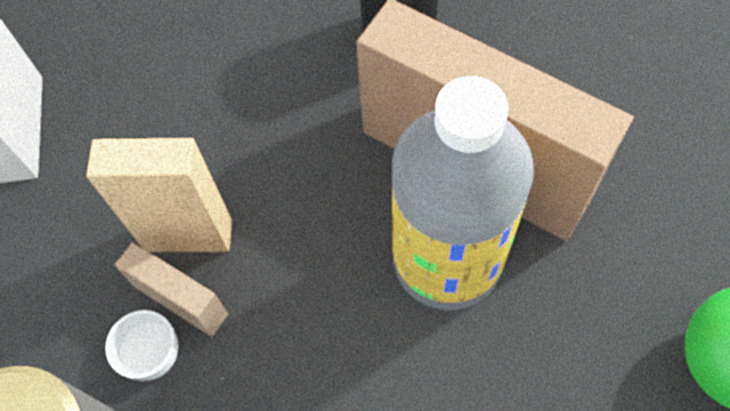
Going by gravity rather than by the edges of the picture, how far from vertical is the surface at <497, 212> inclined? about 30 degrees
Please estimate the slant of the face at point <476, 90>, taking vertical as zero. about 90 degrees
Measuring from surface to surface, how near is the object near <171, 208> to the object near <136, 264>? about 0.01 meters
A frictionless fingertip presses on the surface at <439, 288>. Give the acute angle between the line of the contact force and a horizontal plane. about 0 degrees
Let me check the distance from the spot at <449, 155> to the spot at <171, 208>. about 0.18 meters
